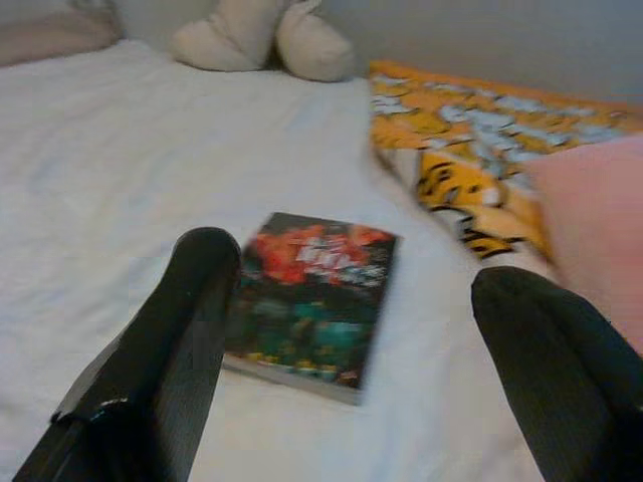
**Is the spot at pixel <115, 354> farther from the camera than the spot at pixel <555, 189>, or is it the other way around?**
spot at pixel <555, 189>

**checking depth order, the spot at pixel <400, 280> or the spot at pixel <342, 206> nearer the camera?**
spot at pixel <400, 280>

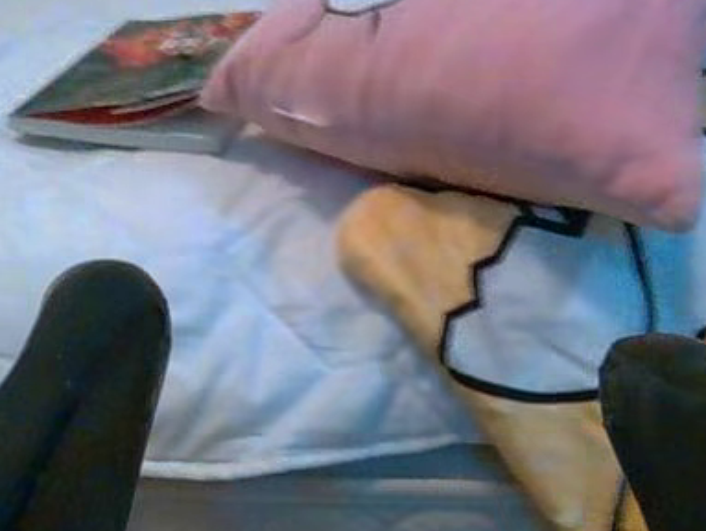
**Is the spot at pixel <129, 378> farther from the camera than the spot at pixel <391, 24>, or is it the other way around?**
spot at pixel <391, 24>

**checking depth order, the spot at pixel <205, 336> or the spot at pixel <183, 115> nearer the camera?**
spot at pixel <205, 336>

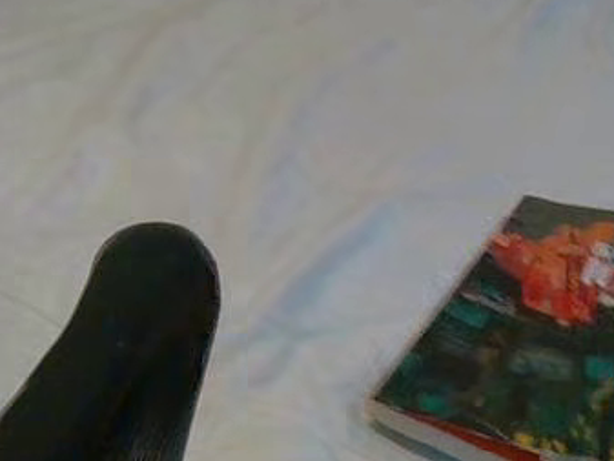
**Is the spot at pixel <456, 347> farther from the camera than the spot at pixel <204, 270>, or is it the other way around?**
spot at pixel <456, 347>

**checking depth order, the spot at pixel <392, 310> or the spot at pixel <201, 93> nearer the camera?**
spot at pixel <392, 310>

